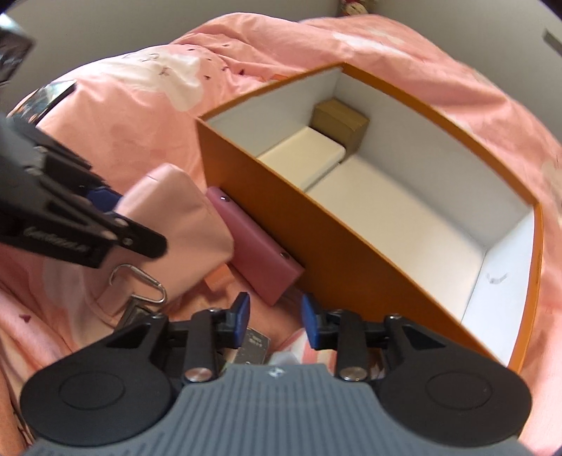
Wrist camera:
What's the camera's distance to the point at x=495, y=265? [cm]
around 22.9 centimetres

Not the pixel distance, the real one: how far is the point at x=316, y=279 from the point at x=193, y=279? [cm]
around 9.5 centimetres

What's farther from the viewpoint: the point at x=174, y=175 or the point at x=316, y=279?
the point at x=316, y=279

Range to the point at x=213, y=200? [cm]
around 21.6 centimetres

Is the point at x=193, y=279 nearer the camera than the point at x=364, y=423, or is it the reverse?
the point at x=364, y=423

